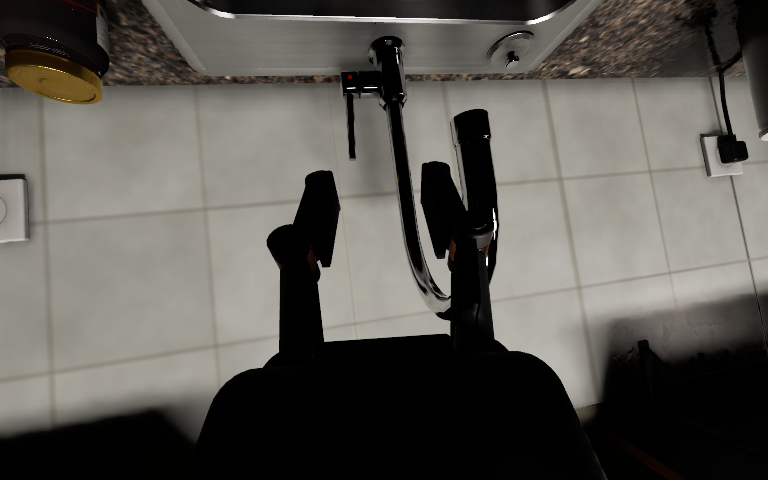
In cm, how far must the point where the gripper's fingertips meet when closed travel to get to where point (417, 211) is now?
32.6

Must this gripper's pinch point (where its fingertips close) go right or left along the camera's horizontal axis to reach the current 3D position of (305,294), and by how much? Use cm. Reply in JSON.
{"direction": "left", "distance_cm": 2.2}

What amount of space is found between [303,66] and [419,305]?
1.318 feet

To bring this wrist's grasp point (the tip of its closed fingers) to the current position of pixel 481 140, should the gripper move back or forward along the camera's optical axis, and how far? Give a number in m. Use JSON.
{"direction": "forward", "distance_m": 0.040}

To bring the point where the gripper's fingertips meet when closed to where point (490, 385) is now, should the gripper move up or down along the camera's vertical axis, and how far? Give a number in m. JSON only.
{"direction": "down", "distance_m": 0.046}

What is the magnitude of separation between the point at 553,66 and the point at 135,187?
695 millimetres

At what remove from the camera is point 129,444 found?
1.195 ft

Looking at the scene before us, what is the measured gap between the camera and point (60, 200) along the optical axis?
0.376 meters

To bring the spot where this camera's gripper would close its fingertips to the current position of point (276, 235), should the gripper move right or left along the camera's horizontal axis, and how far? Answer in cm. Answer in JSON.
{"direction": "left", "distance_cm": 3.8}

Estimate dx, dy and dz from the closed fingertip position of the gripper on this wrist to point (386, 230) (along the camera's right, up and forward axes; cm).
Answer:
(0.6, -0.3, 30.9)

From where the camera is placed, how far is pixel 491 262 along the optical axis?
0.183 m

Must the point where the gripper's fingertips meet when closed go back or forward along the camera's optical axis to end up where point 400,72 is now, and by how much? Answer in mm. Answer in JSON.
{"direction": "forward", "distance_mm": 235}

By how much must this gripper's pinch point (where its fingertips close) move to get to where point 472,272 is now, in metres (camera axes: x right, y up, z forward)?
(0.030, -0.029, -0.049)

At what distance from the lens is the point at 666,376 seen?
1.646 feet

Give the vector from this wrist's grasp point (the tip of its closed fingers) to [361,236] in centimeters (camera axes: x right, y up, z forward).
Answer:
(-3.4, -1.3, 30.1)

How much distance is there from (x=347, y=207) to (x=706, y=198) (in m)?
0.721

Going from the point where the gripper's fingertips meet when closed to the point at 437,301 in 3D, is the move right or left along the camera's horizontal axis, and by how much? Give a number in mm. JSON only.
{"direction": "right", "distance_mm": 55}

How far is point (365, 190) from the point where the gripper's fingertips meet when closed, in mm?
316

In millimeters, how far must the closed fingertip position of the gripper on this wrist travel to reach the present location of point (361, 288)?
311

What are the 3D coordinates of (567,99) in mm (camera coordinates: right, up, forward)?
(350, 268, 520)
